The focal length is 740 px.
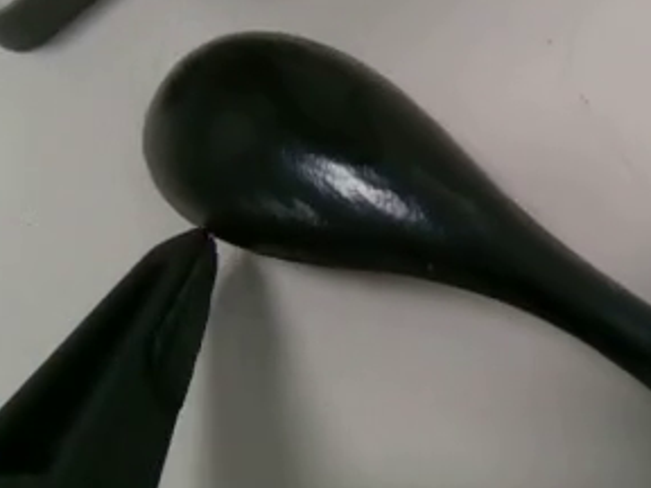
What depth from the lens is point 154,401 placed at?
98 mm

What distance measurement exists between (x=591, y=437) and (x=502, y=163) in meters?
0.05

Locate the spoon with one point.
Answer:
[342, 204]

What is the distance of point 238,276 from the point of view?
0.12 m

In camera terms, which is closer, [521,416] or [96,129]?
[521,416]

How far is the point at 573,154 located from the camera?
0.12 meters

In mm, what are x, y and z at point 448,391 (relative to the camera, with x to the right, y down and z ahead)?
(19, 23, 111)

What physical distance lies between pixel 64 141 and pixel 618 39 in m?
0.10

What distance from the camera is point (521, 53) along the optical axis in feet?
0.41

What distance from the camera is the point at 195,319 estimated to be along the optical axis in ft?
0.36

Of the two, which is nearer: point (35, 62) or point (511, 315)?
point (511, 315)

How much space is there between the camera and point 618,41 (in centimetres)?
12.4

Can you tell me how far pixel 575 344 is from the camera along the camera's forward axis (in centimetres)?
11.0

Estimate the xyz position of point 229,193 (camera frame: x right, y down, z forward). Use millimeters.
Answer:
(-14, -7, 113)

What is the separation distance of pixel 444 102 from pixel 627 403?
0.06 meters

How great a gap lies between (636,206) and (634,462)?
0.04 m

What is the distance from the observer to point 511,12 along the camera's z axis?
0.13 metres

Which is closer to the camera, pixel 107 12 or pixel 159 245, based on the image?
pixel 159 245
